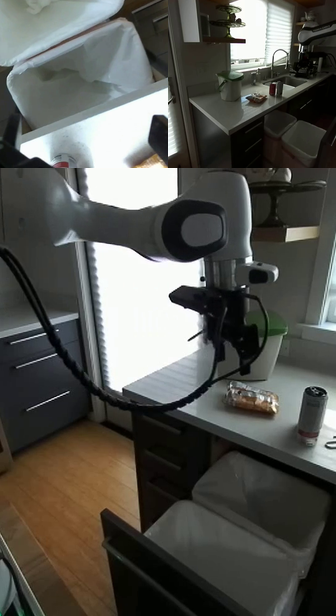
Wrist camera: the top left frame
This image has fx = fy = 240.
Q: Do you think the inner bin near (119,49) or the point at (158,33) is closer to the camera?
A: the inner bin near (119,49)
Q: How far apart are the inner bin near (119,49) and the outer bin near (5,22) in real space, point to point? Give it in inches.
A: 14.8 in
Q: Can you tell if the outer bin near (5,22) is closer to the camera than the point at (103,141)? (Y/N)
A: N
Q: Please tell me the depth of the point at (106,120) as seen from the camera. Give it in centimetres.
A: 48.2 cm
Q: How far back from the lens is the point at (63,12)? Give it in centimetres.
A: 80.0 cm
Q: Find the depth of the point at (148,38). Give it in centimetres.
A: 78.1 cm
